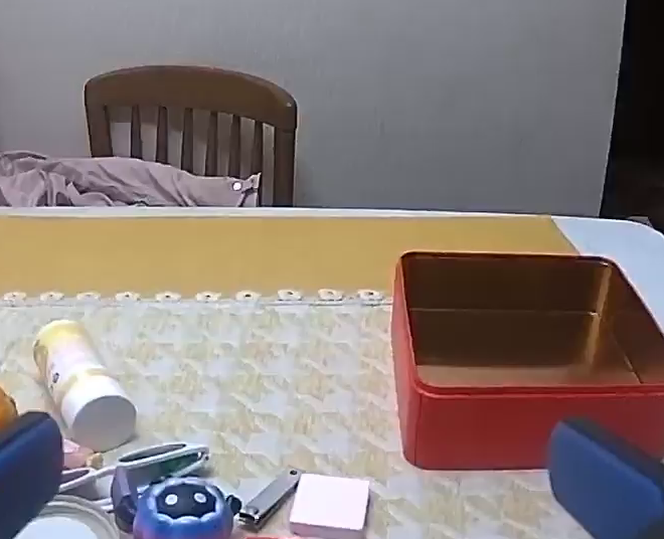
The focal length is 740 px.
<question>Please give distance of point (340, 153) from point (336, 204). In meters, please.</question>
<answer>0.11</answer>
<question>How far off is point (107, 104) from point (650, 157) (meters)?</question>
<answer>2.64</answer>
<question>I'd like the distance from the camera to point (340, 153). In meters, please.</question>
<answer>1.50</answer>
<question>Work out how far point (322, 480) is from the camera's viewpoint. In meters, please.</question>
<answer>0.44</answer>
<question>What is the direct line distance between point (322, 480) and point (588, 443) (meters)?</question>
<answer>0.34</answer>
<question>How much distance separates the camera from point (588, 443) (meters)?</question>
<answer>0.12</answer>
